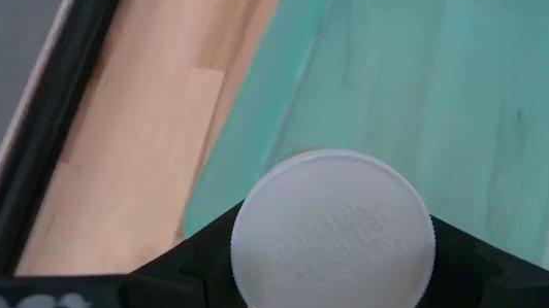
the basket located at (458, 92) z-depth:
7.8 in
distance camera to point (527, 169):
7.2 in
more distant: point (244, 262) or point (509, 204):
Point (509, 204)
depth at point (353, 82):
8.2 in
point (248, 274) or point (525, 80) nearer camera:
Point (248, 274)
